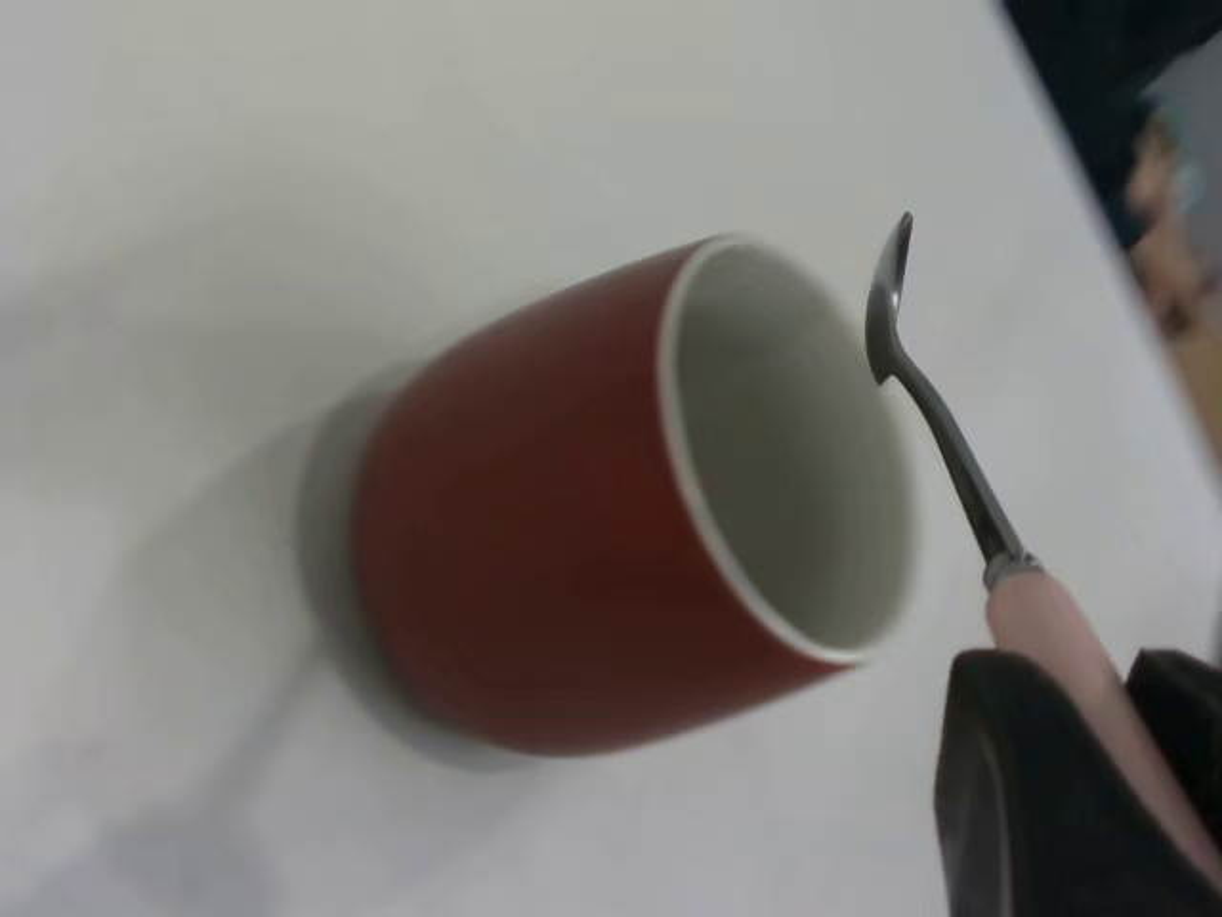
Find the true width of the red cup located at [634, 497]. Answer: Just about 11.3cm.
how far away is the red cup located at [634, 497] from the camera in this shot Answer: I'd say 18.7cm.
